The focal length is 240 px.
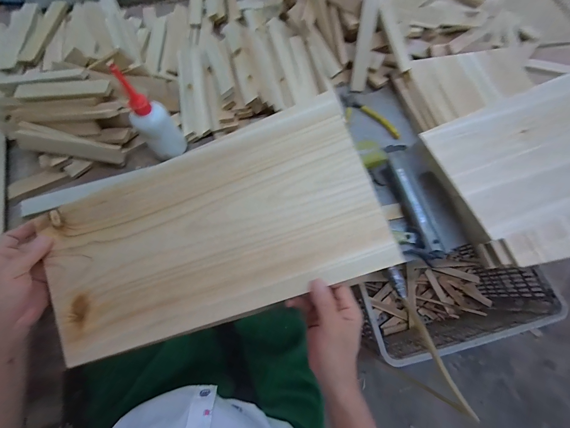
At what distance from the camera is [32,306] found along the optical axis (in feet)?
0.947

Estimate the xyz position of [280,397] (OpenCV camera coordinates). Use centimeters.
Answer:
(-0.7, 28.1, 36.7)

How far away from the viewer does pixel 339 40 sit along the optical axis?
48.5cm

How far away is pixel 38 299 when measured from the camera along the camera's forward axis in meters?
0.295

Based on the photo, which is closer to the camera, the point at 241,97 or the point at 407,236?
the point at 407,236

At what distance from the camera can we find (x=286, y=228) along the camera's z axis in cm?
30.4

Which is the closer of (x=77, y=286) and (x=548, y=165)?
(x=77, y=286)

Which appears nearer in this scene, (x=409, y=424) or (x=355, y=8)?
(x=355, y=8)

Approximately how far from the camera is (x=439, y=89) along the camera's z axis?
1.572 ft

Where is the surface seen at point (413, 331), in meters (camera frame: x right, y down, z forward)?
(0.500, 0.455, 0.929)

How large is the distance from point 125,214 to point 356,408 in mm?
361

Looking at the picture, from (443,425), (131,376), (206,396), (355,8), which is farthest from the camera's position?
(443,425)

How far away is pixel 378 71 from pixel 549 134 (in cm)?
31.9

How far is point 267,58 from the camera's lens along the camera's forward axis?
0.468m

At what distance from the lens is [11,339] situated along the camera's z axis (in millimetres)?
270

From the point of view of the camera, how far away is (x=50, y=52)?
1.581 ft

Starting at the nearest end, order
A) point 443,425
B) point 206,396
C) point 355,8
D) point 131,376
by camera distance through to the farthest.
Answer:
point 206,396 < point 131,376 < point 355,8 < point 443,425

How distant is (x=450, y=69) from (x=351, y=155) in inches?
14.50

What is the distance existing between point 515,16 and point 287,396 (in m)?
0.998

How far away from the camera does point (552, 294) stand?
29.56 inches

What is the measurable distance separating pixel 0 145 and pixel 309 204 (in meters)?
0.557

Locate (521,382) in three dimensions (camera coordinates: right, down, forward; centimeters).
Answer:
(93.0, 66.1, 94.2)

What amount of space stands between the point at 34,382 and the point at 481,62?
3.017ft
